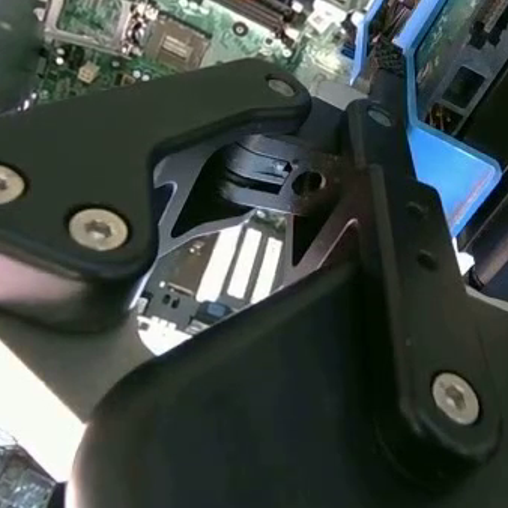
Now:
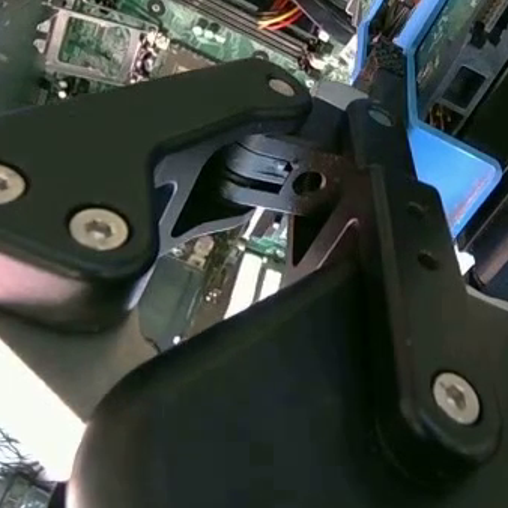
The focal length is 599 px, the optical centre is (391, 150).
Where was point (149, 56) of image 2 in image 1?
[139, 26]
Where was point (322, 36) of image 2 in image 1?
[295, 7]
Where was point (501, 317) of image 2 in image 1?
on the gripper
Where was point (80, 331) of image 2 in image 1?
on the gripper
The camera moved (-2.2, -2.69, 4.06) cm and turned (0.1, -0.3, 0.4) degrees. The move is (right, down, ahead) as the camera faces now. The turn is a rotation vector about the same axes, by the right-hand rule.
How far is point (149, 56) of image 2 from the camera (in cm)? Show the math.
In image 1: (139, 26)
Lens distortion: small
Without the rotation = (139, 26) rotated by (-0.1, 0.3, -0.4) degrees = (142, 29)
Disparity in y = 29 - 56 = -27 px
Pixels from centre = 29 - 150 = -121 px
Depth = (focal length * move down - pixels from centre * move ahead) / disparity = (599 * (-2.69) - (-121) * 4.06) / (-27) = (-1611.31 - (-491.26)) / (-27) = -1120.05 / (-27) = 41.5 cm
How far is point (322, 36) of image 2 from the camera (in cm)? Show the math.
In image 1: (295, 7)
Lens distortion: small
Without the rotation = (295, 7) rotated by (-0.1, 0.3, -0.4) degrees = (297, 9)
Disparity in y = 9 - 36 = -27 px
Pixels from centre = 9 - 150 = -141 px
Depth = (focal length * move down - pixels from centre * move ahead) / disparity = (599 * (-2.69) - (-141) * 4.06) / (-27) = (-1611.31 - (-572.46)) / (-27) = -1038.85 / (-27) = 38.5 cm
